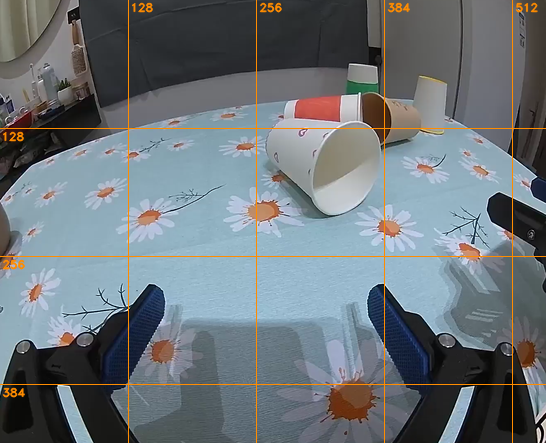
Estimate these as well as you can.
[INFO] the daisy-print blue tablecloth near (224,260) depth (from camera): 6.7 inches.
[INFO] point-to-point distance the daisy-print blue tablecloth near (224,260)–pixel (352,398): 4.6 inches.
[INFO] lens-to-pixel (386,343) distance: 3.5 inches.
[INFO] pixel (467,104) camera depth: 22.1 inches.
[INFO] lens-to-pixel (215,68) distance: 32.1 inches.
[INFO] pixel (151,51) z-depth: 27.8 inches.
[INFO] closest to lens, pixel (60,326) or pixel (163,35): Pixel (60,326).
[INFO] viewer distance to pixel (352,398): 3.8 inches.
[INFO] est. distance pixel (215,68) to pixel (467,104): 35.4 inches.
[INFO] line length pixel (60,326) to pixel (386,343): 7.9 inches.
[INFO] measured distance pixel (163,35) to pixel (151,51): 2.9 inches.
